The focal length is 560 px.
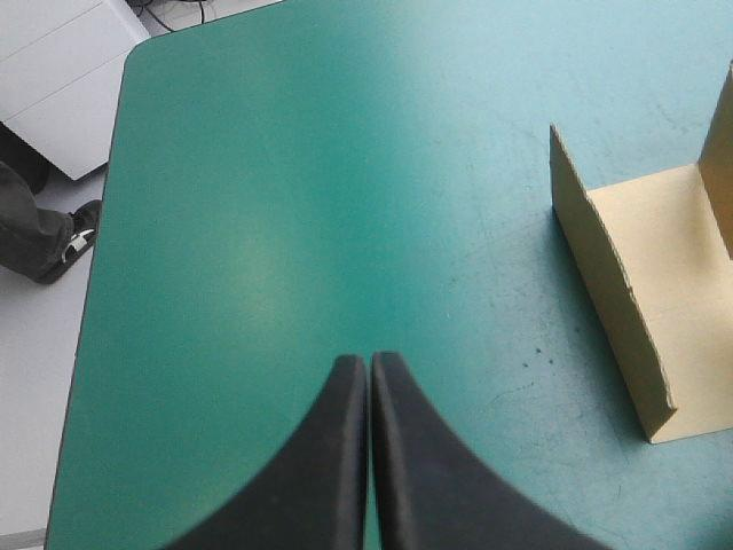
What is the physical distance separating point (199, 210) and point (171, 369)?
15.2cm

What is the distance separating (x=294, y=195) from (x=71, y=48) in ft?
4.87

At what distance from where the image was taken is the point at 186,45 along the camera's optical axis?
0.65 m

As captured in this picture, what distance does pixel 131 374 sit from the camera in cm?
46.8

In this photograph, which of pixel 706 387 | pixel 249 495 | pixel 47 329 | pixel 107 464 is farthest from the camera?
pixel 47 329

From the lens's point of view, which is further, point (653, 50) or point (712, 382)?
point (653, 50)

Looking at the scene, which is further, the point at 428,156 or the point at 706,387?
the point at 428,156

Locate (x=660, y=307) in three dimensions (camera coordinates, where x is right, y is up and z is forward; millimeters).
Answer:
(202, -41, 386)

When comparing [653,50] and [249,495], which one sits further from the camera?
[653,50]

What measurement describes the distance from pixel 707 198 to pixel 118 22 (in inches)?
67.30

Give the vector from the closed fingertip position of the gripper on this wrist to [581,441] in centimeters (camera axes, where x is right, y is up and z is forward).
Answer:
(13.7, -9.2, 24.1)

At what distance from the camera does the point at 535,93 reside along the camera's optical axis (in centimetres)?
49.7

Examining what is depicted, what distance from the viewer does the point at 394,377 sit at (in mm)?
103

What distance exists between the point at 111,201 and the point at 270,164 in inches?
6.62

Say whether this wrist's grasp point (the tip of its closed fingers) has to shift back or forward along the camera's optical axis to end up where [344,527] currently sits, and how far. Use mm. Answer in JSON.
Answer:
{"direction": "back", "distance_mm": 58}

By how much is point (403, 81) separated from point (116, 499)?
426 millimetres

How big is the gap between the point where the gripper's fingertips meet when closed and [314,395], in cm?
31.1

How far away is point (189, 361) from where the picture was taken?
0.46m

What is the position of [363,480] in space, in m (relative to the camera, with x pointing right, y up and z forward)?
(0.000, -0.041, 0.099)

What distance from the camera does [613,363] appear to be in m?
0.38

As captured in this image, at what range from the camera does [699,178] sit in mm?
422

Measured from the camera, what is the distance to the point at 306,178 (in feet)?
1.70

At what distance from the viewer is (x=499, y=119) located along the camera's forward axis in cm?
49.3

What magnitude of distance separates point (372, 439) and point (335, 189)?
0.41 metres

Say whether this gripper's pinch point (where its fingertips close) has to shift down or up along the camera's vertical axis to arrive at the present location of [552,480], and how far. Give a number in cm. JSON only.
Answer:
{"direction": "down", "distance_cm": 11.4}

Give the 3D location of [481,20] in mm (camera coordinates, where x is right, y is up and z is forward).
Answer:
(116, 221, 554)

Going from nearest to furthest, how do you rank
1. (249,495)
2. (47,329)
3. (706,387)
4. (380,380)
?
(249,495), (380,380), (706,387), (47,329)
